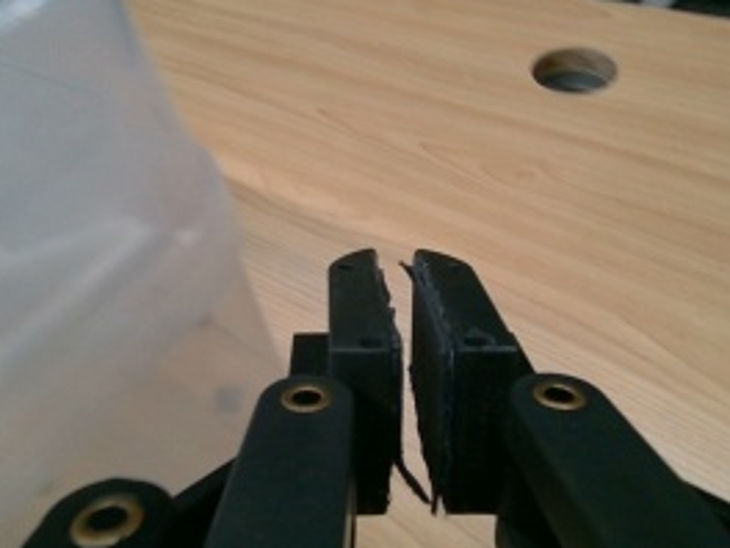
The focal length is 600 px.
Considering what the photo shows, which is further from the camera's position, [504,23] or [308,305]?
[504,23]

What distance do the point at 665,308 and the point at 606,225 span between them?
51 mm

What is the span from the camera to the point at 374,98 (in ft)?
1.232

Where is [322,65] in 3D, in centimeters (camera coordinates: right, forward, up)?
(-3.0, 40.8, 14.4)

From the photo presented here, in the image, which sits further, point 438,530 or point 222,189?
point 222,189

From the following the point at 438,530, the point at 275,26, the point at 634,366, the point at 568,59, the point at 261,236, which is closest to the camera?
the point at 438,530

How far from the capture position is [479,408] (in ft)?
0.255

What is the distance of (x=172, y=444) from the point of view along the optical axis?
245mm

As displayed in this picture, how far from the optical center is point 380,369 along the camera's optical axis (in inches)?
3.05

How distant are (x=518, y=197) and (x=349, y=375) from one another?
0.812 feet

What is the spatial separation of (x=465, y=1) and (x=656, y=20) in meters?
0.129

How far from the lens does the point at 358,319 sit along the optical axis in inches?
3.35

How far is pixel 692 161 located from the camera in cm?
30.5

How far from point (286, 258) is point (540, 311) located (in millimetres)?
124

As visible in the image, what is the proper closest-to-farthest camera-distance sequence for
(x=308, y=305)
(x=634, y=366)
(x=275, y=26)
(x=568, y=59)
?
(x=634, y=366)
(x=308, y=305)
(x=568, y=59)
(x=275, y=26)

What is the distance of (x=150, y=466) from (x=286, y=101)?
24.3 centimetres

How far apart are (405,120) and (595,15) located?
0.160m

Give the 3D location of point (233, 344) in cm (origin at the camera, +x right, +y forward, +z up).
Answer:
(-6.0, 27.2, -3.2)

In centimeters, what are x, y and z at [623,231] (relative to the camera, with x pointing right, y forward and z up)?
(12.0, 28.4, 2.0)

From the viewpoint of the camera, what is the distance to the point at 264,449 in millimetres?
61

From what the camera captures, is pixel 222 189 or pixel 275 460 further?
pixel 222 189

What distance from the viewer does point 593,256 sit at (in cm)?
27.7

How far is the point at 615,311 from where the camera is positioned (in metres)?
0.258
